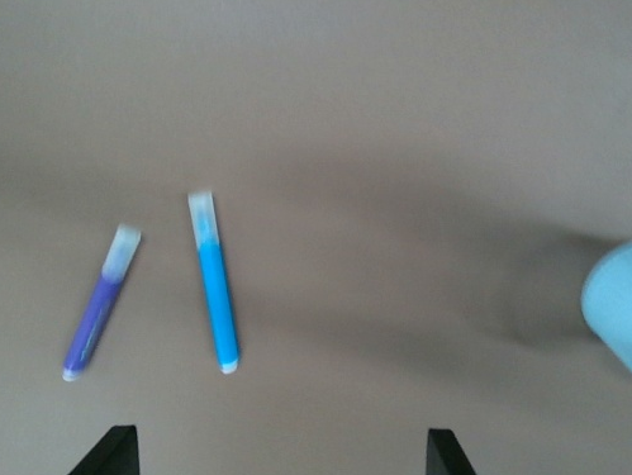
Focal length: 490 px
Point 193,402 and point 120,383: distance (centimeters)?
6 cm

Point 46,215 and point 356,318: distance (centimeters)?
23 cm

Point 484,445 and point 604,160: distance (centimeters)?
24 cm

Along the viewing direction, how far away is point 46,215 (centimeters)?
33 cm

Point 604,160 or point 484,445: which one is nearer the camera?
Point 604,160

